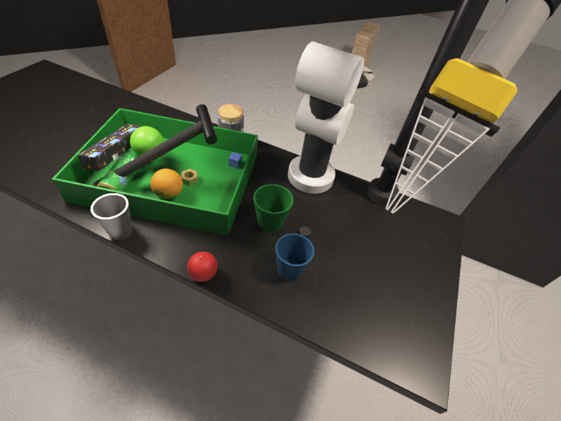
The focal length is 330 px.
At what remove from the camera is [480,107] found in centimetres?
32.6

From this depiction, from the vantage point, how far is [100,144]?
2.563 feet

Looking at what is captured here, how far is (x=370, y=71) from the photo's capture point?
1135mm

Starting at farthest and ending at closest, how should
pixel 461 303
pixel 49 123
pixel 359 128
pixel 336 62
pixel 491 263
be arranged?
pixel 359 128
pixel 491 263
pixel 461 303
pixel 49 123
pixel 336 62

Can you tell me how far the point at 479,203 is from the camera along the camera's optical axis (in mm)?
1414

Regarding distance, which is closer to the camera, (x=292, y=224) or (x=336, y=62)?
(x=336, y=62)

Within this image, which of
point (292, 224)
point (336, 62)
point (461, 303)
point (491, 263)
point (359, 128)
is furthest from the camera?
point (359, 128)

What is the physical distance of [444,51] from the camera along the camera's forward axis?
61.7cm

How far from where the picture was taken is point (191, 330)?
126.0 cm

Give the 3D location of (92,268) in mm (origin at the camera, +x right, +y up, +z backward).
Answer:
(-801, -246, -1387)

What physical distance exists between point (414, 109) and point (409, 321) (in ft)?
1.469

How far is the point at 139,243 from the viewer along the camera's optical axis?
722 mm

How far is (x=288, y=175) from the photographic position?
90.2 cm

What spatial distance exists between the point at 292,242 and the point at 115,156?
0.481 meters

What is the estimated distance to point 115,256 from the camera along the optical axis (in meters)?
1.435

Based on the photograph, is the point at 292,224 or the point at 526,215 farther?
the point at 526,215

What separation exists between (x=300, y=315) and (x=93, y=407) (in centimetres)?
88.5

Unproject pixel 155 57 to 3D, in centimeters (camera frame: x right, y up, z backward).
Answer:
(-91.2, 111.6, -237.4)

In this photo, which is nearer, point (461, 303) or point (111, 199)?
point (111, 199)

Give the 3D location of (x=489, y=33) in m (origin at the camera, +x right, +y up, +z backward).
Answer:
(0.214, 0.181, -0.334)

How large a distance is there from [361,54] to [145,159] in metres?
2.283

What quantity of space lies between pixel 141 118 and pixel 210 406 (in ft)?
3.122

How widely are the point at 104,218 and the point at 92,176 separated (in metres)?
0.248
